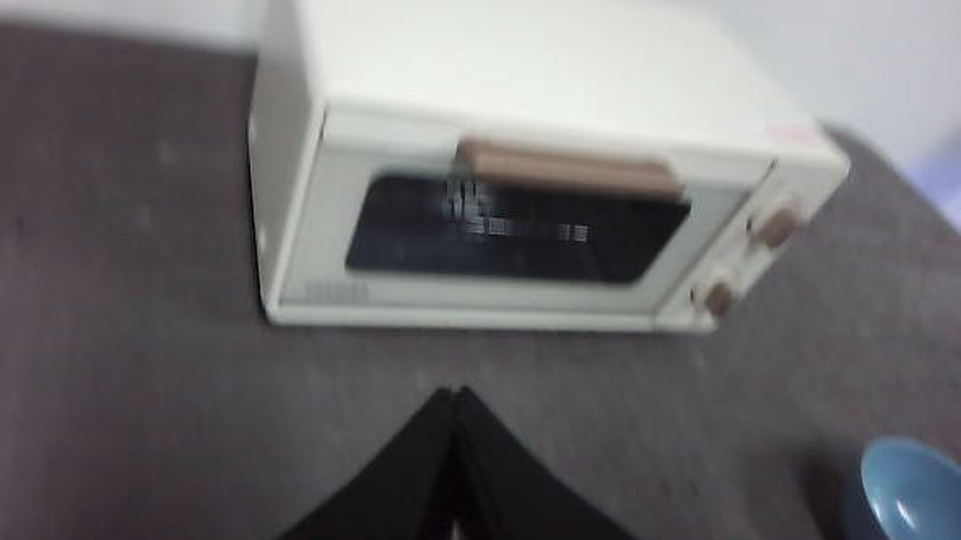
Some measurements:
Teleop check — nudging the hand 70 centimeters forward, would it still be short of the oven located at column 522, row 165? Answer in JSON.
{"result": false}
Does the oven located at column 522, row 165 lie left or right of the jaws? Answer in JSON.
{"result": "right"}
